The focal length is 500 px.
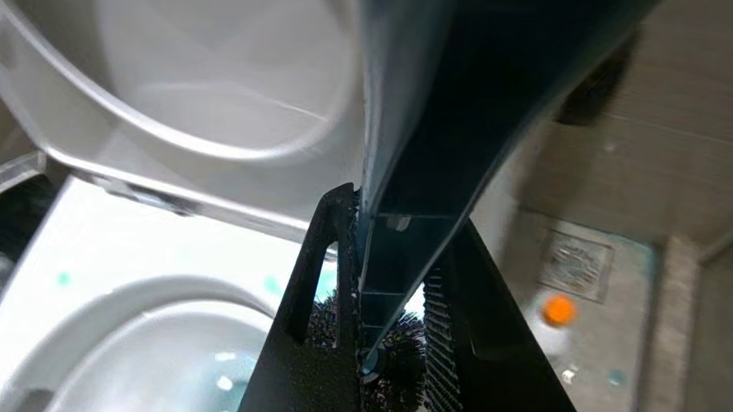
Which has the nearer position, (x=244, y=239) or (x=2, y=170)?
(x=244, y=239)

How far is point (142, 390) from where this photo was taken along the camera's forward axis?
470 mm

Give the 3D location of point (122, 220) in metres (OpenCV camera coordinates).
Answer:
(-0.232, 0.014, 0.458)

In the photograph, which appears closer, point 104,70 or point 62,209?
point 104,70

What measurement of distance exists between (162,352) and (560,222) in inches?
26.30

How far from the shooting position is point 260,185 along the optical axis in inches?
15.85

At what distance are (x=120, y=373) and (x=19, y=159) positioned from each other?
15.73 inches

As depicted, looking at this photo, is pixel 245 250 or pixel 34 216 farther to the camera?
pixel 34 216

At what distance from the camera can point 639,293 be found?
2.616 feet

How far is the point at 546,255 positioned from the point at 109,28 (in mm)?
718

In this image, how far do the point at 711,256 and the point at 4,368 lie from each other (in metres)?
0.903

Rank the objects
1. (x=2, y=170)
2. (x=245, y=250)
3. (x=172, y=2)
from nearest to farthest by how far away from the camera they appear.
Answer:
(x=172, y=2), (x=245, y=250), (x=2, y=170)

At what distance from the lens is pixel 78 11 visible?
12.91 inches

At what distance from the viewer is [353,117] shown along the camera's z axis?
30.8 cm

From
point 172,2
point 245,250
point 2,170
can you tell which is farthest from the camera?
point 2,170

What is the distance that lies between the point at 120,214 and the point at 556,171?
0.585m

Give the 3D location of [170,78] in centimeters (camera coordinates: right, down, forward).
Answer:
(-13.9, -9.1, 34.9)

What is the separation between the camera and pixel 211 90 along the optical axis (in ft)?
1.128

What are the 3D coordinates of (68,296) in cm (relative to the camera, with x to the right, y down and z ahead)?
(-26.2, 7.9, 41.8)

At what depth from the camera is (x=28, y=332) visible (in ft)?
1.309

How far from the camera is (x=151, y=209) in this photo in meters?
0.463

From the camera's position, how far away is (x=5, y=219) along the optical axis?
64.1cm

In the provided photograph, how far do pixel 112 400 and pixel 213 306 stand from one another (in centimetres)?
13.6
